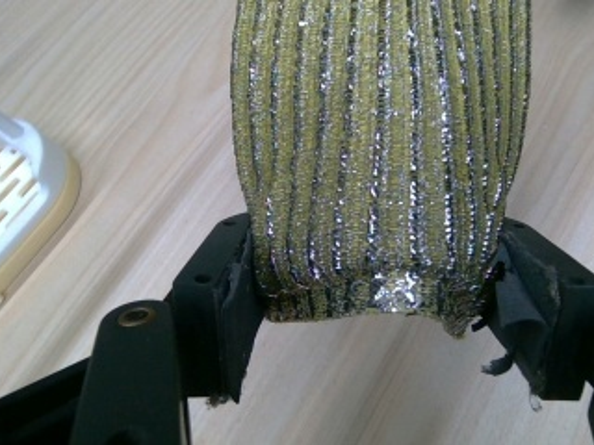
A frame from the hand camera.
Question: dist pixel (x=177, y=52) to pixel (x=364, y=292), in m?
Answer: 0.229

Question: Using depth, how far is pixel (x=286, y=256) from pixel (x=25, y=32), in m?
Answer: 0.310

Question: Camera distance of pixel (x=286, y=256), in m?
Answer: 0.083

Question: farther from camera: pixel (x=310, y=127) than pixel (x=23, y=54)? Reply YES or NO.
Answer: NO

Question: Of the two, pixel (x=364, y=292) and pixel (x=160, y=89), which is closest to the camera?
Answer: pixel (x=364, y=292)

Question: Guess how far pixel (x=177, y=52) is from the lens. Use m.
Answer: 0.255

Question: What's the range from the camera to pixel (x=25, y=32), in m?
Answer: 0.291

